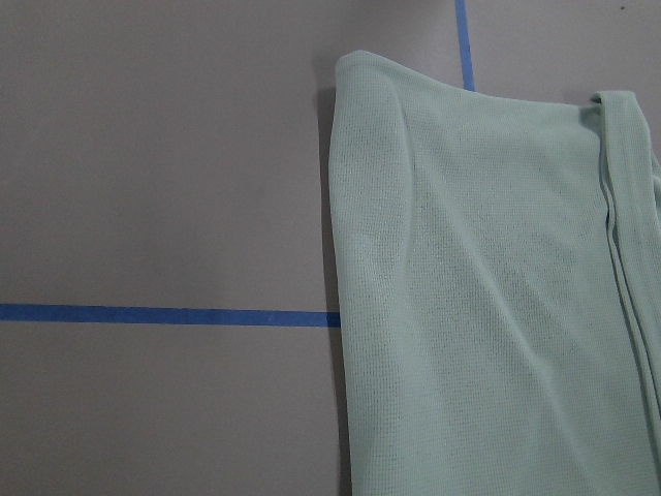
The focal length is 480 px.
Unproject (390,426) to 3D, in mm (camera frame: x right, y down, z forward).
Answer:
(38, 111, 304)

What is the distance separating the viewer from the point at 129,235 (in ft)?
0.998

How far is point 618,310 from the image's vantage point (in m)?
0.374

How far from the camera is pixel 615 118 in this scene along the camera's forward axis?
430 mm

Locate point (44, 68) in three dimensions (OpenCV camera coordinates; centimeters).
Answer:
(-19.3, -12.3, 32.2)

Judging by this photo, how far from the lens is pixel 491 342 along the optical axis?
1.116 ft

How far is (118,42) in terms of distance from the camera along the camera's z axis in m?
0.340

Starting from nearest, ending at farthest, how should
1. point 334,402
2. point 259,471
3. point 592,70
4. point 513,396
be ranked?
point 259,471 < point 334,402 < point 513,396 < point 592,70

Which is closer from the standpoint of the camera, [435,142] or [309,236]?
[309,236]

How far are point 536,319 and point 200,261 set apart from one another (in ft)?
0.799

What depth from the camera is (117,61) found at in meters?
0.336

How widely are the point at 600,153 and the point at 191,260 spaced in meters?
0.354

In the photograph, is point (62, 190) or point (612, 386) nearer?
point (62, 190)

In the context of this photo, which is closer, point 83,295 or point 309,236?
point 83,295

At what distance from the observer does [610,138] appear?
424mm

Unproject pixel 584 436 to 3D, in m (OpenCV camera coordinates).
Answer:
(0.178, 0.131, 0.337)

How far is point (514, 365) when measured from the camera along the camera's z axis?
1.114ft

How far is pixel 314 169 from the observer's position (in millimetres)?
350

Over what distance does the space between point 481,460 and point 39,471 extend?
26.4cm

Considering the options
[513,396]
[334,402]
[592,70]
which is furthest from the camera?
[592,70]

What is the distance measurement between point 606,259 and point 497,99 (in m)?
0.159

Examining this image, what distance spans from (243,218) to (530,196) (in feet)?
0.753

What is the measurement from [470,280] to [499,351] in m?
0.054
